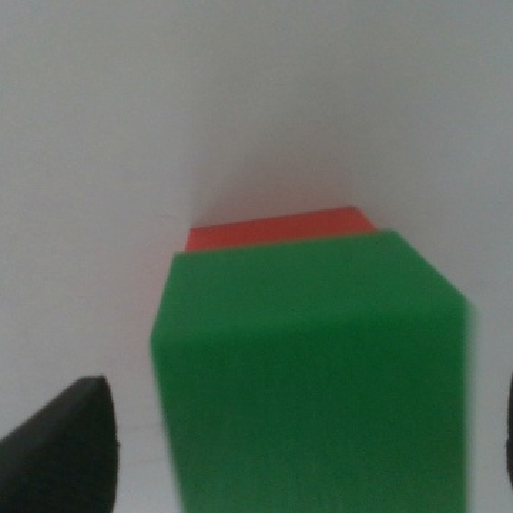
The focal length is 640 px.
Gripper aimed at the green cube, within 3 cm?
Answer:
yes
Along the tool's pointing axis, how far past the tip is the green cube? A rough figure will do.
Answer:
1 cm
